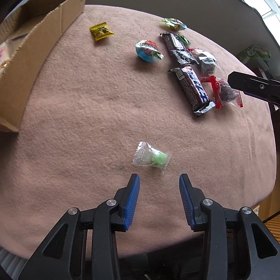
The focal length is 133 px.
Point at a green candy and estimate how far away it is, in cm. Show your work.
Location: (152, 158)
Edge pixels: (135, 152), (168, 163)
Size in the image = √((168 − 135)² + (163 − 152)²) = 35 px
Actual size ≈ 3.9 cm
Distance = focal length × actual size / size in the image = 133 × 3.9 / 35 = 14.8 cm
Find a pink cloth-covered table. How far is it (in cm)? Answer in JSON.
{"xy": [75, 120], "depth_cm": 11.2}
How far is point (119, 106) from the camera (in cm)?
13.5
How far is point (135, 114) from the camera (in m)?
0.14
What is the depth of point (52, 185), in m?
0.09
